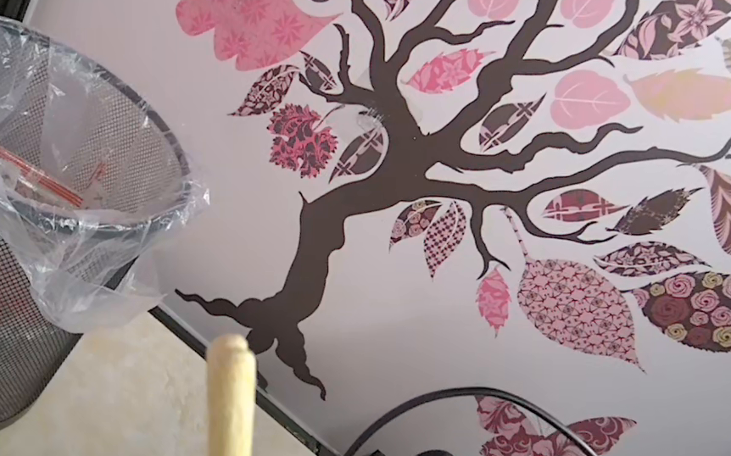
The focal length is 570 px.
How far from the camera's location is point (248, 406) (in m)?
0.066

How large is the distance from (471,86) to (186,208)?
1.235 feet

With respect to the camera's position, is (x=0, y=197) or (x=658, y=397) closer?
(x=0, y=197)

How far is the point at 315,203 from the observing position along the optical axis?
723 mm

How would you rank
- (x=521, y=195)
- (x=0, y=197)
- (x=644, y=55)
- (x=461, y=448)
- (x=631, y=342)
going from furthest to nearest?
(x=461, y=448), (x=631, y=342), (x=521, y=195), (x=644, y=55), (x=0, y=197)

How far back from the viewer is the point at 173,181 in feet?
1.457

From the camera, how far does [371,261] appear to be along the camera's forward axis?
74.2 centimetres

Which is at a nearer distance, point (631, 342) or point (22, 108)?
point (22, 108)

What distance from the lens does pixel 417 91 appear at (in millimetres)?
669

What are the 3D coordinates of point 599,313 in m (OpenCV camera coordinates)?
(0.250, 0.092, 0.737)

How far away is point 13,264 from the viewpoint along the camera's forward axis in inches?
12.86

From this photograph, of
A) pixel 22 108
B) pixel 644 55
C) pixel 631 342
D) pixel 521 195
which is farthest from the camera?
pixel 631 342

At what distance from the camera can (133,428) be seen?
56.1cm

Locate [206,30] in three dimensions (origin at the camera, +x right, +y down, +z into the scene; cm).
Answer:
(-19.1, -22.3, 66.2)

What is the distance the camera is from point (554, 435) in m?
0.800

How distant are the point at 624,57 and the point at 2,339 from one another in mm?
620

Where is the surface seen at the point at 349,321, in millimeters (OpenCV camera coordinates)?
(-27, 116, 775)

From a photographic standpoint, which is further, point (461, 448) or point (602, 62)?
point (461, 448)

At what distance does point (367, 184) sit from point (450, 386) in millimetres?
276

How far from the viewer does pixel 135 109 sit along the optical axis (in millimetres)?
483

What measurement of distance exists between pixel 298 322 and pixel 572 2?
0.458 m

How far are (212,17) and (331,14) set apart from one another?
0.458ft

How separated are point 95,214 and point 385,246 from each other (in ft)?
1.452
